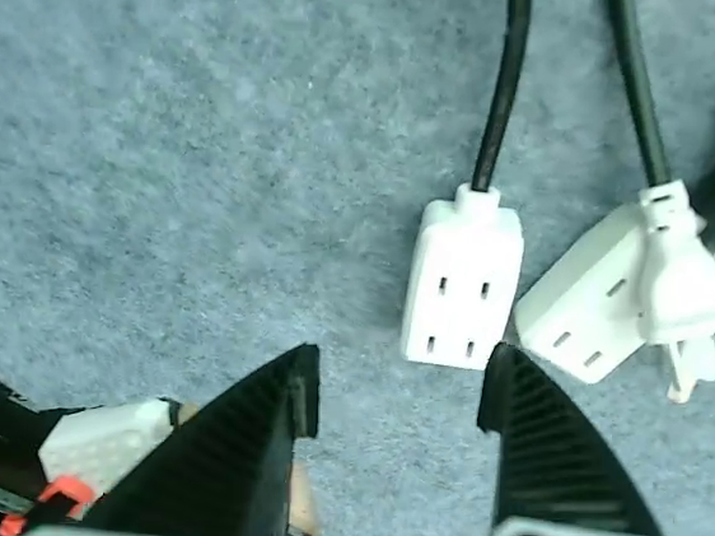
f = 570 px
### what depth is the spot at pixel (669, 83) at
~15.0 cm.

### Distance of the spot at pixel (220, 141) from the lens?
~17.2 cm.

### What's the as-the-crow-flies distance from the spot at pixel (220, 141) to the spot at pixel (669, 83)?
~12.6 cm.

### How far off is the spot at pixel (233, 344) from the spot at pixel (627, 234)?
~14.0 cm.

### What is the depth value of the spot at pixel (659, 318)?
~14.8 cm.

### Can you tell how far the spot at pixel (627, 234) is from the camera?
~15.6 cm.

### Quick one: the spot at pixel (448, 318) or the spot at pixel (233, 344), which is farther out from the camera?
The spot at pixel (233, 344).

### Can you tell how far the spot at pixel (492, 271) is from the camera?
~16.5 cm.

